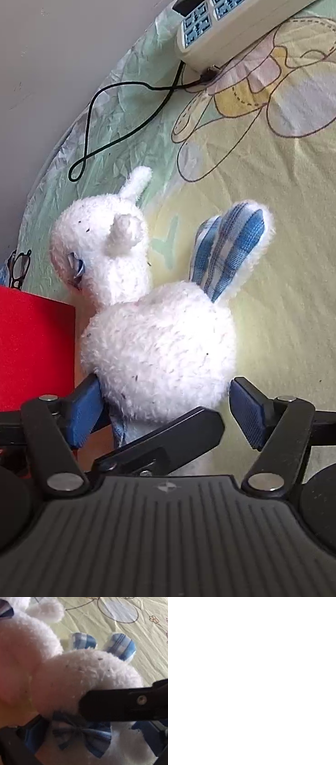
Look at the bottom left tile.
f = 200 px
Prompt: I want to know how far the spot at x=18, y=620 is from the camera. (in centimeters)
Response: About 14.6 centimeters from the camera.

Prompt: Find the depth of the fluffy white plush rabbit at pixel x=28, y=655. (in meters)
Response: Looks like 0.142 meters.

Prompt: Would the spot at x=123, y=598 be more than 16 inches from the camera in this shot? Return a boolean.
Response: False

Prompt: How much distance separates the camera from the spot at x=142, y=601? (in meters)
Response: Approximately 0.317 meters.

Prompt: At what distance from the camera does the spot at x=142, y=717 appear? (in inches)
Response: Depth: 3.8 inches.

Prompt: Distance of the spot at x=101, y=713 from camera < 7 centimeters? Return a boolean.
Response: False

